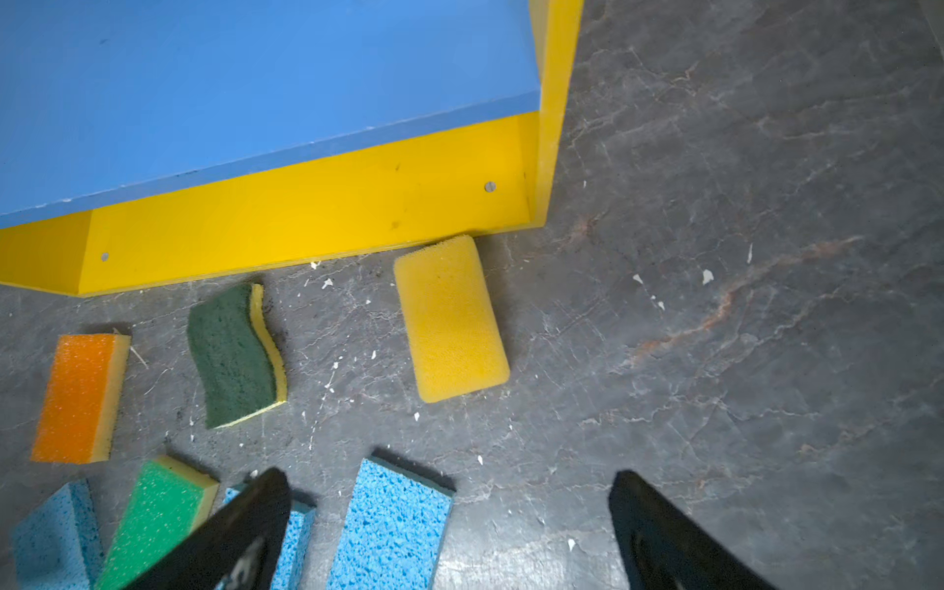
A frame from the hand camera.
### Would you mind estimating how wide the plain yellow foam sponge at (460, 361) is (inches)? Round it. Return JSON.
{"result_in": 3}

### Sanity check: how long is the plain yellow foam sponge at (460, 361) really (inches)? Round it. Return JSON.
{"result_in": 4}

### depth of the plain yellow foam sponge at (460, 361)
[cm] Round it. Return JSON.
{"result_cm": 25}

